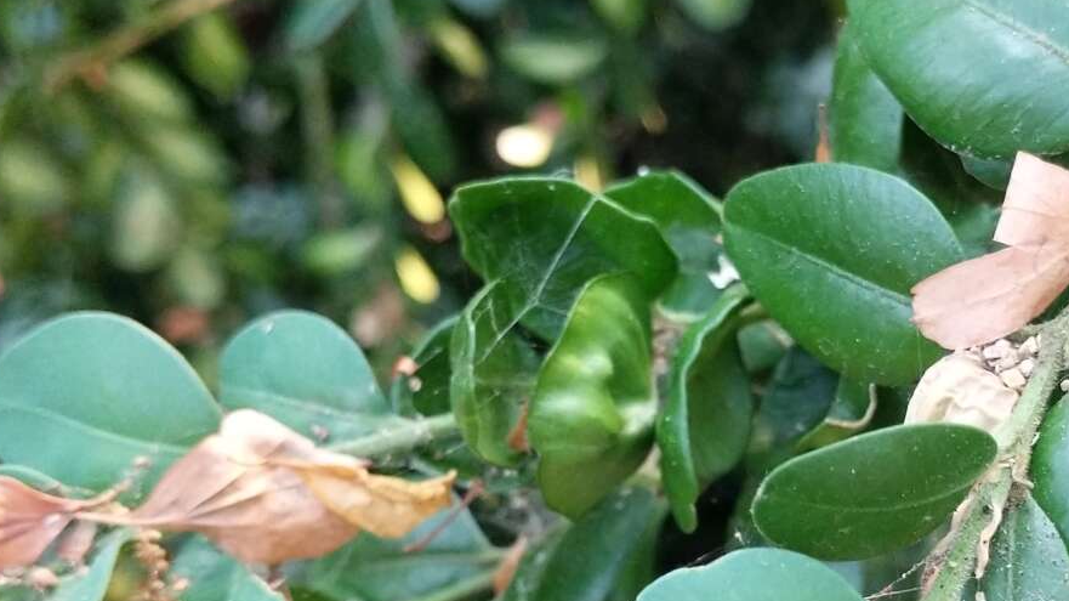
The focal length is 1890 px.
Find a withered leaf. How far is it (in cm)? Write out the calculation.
Position in the image: (284, 494)
Endpoints: (154, 487), (443, 504)
Size in pixels = sqrt((443 - 154)**2 + (504 - 487)**2) = 289 px
Physical size ~ 2.1 cm
Depth = focal length * physical size / size in pixels = 1890 * 2.1 / 289 = 13.7 cm
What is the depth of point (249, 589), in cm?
13.6
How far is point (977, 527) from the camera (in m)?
0.122
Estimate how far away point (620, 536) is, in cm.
14.8
